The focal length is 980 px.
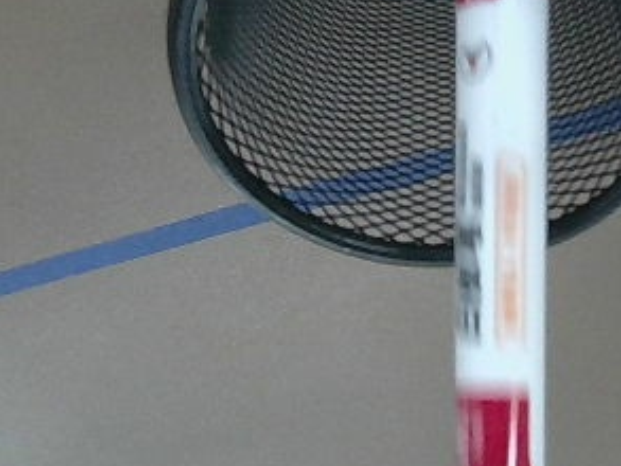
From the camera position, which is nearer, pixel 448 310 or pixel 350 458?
pixel 448 310

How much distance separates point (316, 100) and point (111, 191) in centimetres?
12.9

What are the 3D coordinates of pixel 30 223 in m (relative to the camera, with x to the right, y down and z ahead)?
(-0.092, -0.003, 0.341)

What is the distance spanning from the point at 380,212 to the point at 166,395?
0.724ft

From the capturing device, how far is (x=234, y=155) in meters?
0.185

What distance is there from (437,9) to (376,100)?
47 millimetres

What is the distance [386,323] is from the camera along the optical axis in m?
0.362

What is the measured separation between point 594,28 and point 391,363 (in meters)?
0.195

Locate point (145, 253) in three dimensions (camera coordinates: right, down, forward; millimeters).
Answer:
(-56, 7, 347)

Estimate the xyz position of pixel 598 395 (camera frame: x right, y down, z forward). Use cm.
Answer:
(11.4, 6.5, 38.1)

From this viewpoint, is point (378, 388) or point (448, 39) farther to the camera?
point (378, 388)

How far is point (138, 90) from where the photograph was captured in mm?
298

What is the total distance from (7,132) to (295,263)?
100 mm

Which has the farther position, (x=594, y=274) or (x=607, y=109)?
(x=594, y=274)

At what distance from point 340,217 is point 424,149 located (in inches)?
1.31

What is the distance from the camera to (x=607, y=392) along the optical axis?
14.96 inches

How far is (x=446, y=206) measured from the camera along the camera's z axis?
0.681 feet

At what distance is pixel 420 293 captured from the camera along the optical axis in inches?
13.73

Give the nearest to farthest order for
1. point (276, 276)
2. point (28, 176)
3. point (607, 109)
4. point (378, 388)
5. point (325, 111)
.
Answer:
point (607, 109) < point (325, 111) < point (28, 176) < point (276, 276) < point (378, 388)

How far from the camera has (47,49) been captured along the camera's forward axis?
0.958 ft

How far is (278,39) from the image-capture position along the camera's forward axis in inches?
8.59

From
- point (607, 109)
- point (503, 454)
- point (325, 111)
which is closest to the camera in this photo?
point (503, 454)

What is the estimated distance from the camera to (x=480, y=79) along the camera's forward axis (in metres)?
0.128
